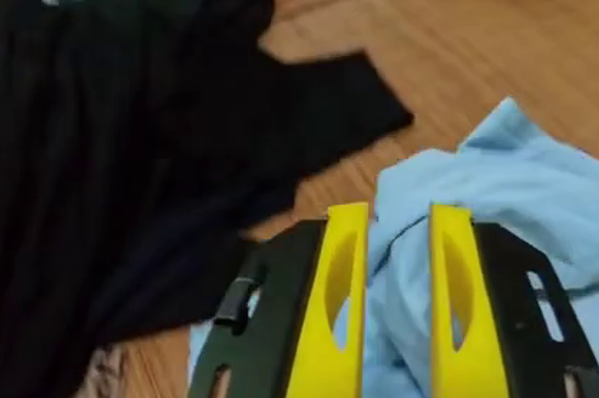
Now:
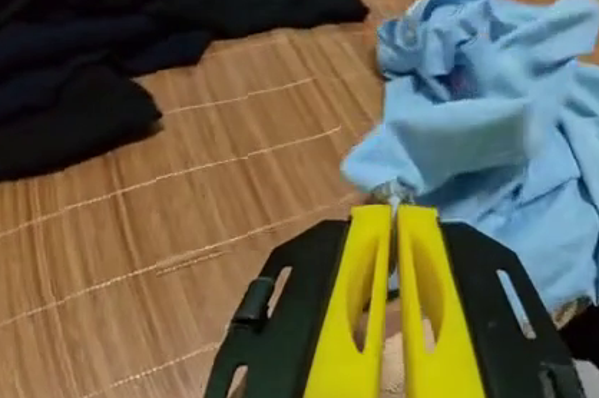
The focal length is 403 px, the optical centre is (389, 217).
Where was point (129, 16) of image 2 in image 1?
[232, 188]
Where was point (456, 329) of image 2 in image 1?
moved
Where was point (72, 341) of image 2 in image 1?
out of view
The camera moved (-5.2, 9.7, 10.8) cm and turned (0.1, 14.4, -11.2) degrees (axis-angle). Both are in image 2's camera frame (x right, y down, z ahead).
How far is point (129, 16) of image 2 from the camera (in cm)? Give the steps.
Match in image 1: (232, 188)
Lens distortion: too large to triangulate
Estimated depth ~ 28.7 cm
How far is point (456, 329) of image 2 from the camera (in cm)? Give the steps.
Match in image 1: it moved, so can't triangulate
Estimated depth ~ 8.3 cm
